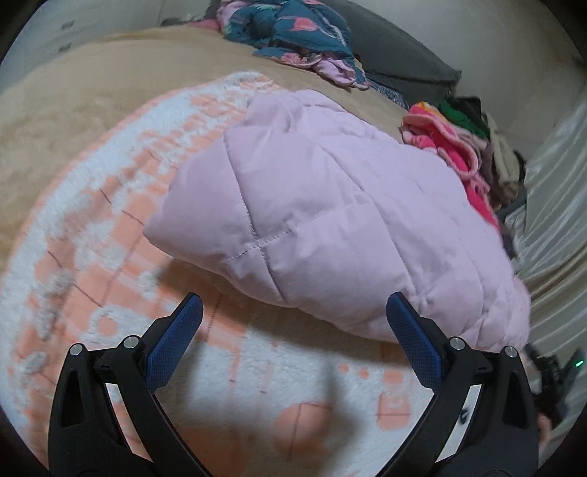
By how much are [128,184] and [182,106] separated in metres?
0.186

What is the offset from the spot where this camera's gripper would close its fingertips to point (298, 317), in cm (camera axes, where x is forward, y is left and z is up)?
(4.4, -0.4, -3.3)

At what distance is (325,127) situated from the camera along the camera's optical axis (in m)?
0.195

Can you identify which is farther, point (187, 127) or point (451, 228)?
point (187, 127)

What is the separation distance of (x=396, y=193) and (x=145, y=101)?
382mm

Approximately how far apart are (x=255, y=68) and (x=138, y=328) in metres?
0.732

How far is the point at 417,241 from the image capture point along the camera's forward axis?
0.425ft

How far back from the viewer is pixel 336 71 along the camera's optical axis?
2.494 ft

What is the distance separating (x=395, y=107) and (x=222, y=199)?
57.25 inches

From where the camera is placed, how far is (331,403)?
0.139 m

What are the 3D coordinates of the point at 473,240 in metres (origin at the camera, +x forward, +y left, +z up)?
(0.155, -0.160, -0.006)

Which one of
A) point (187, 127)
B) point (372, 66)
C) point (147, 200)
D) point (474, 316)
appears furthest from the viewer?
point (372, 66)

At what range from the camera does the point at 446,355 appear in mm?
58

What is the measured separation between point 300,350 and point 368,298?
7.6cm

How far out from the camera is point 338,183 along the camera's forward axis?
0.131 meters

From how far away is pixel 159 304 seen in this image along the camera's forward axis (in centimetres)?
13.4

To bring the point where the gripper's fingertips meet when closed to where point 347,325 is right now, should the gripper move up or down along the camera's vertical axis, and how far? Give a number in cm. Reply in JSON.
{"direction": "down", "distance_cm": 2.4}

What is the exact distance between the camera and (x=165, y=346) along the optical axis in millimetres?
69

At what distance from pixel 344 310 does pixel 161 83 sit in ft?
1.603

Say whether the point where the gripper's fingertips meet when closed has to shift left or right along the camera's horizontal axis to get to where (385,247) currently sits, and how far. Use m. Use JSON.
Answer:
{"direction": "right", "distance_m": 0.054}

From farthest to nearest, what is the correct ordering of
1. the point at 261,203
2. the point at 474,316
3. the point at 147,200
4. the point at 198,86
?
the point at 198,86, the point at 147,200, the point at 474,316, the point at 261,203

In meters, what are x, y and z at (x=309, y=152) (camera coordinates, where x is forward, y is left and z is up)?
(0.136, -0.010, 0.052)

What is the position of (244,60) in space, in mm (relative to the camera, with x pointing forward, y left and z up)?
(595, 169, 595)

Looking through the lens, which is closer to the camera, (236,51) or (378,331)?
(378,331)

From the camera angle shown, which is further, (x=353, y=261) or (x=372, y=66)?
(x=372, y=66)

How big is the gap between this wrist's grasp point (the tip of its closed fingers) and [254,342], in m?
0.056

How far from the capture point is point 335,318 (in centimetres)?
12.8
